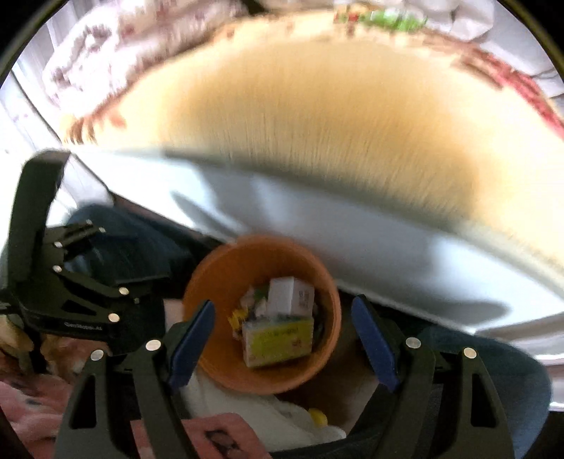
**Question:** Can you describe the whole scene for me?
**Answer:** The camera looks beneath a light tabletop with a pale edge, toward a round orange-brown bin holding some discarded packaging. Dark fabric is visible on both sides, and black gripper parts show along the bottom and left. Some patterned cloth can be seen in the upper left.

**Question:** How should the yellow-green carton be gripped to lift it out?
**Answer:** Gently, without crushing it

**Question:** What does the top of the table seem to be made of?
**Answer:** Wood or a wood-look laminate

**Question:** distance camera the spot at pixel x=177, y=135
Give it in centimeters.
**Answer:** 14.9 cm

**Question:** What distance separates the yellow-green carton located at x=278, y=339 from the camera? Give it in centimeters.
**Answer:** 34.1 cm

